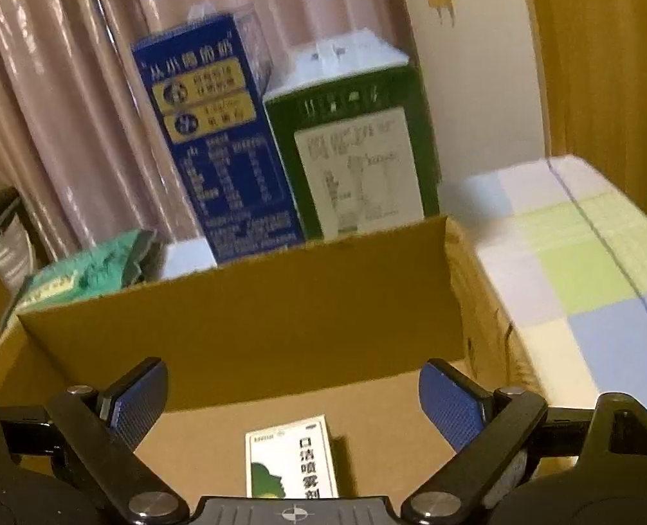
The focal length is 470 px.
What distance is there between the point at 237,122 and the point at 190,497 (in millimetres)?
301

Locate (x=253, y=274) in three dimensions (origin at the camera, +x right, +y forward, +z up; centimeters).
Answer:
(-4.5, 30.8, -0.8)

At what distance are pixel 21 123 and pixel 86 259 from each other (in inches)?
43.77

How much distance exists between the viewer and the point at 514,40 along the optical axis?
0.574m

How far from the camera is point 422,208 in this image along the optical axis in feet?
1.404

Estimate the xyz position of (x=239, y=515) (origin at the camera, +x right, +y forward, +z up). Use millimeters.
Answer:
(-10, 55, -33)

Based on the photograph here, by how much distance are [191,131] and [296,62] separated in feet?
0.467

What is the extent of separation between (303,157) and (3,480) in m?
0.369

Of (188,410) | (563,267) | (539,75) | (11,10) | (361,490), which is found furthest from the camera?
(11,10)

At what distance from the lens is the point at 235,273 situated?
308 millimetres

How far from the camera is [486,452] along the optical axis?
0.072 m

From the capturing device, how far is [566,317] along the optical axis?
0.364 m

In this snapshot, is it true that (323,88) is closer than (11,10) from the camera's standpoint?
Yes

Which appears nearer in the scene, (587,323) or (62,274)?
(587,323)

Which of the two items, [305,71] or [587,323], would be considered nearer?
[587,323]

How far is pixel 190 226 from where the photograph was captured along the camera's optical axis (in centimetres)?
148.6

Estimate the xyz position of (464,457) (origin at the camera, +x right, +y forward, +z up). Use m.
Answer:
(0.023, 0.071, -0.031)

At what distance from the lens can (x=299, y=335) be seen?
0.336 metres

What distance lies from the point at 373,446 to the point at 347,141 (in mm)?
241

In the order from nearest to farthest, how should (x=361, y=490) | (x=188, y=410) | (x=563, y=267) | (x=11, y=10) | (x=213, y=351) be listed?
(x=361, y=490)
(x=213, y=351)
(x=188, y=410)
(x=563, y=267)
(x=11, y=10)

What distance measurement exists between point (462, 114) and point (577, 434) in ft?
3.265

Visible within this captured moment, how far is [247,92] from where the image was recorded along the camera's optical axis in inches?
14.78

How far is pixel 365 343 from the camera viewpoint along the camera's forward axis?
1.126 ft
